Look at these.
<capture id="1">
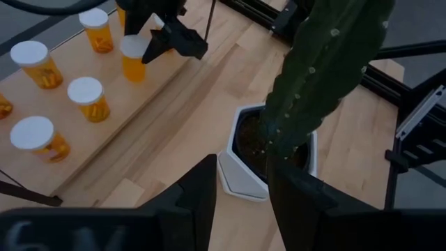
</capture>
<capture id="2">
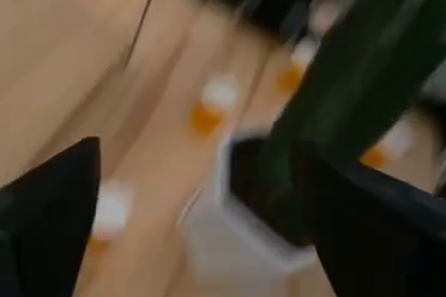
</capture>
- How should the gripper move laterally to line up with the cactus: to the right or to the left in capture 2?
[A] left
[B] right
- [B]
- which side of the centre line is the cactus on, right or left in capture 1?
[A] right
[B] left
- [A]
